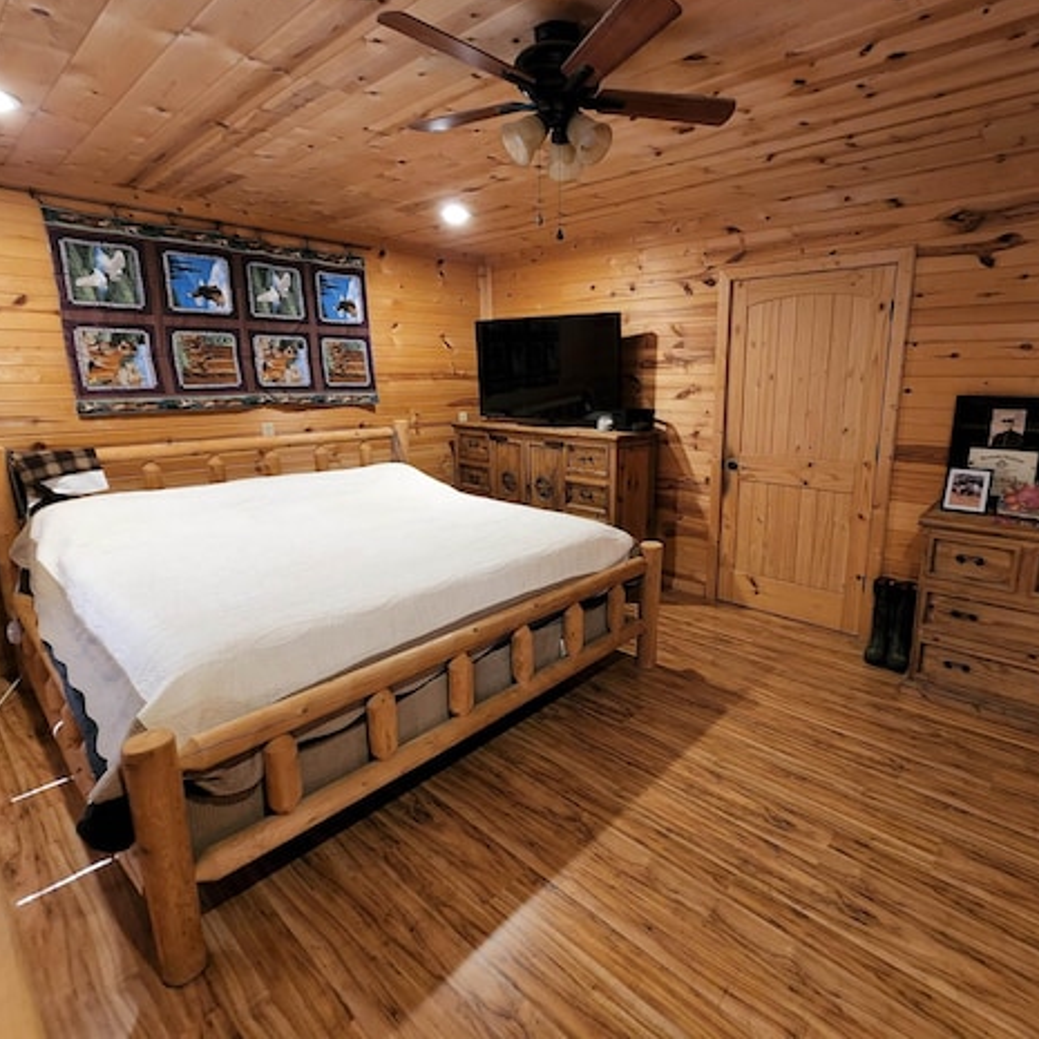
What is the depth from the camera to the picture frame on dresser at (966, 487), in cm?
287.9
